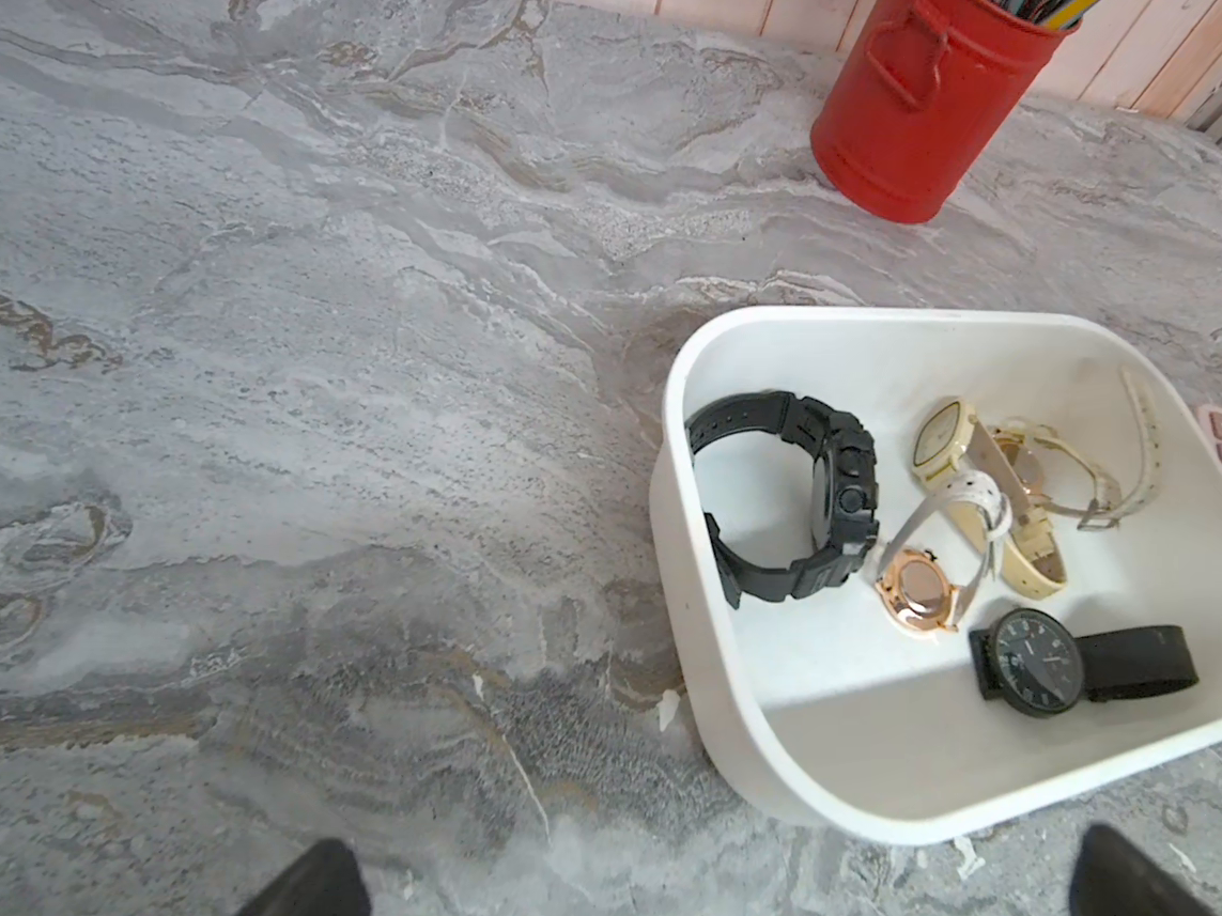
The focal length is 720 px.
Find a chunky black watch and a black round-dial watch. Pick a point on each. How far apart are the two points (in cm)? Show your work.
Chunky black watch: at (780, 413), depth: about 28.2 cm
Black round-dial watch: at (1045, 667), depth: about 28.3 cm
Difference across the image: about 14.0 cm
Depth difference = 28.3 - 28.2 = 0.1 cm
Total distance = sqrt(difference across the image^2 + depth difference^2) = sqrt(14.0^2 + 0.1^2) = 14.0 cm
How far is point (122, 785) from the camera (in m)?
0.183
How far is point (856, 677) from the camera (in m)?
0.265
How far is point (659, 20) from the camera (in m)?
0.426
